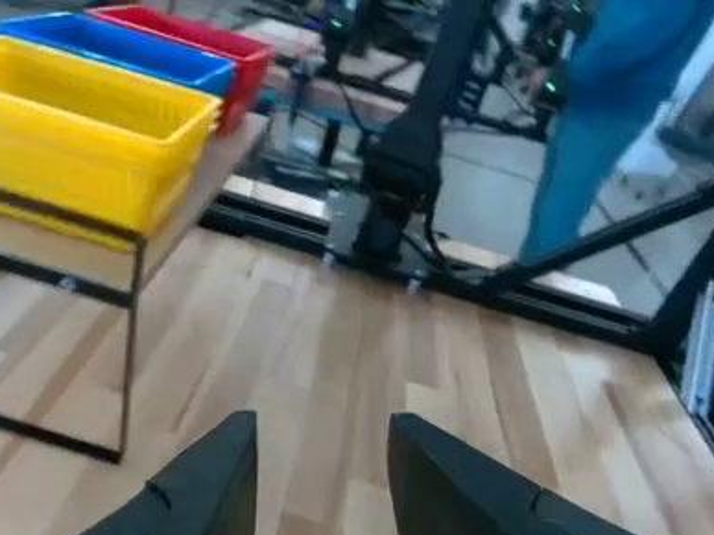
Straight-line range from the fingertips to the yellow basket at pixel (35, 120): 265mm.
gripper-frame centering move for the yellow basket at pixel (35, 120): 134mm to the left; 56mm up.
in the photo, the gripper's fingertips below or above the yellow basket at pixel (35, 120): Below.
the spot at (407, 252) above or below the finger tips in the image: Above.
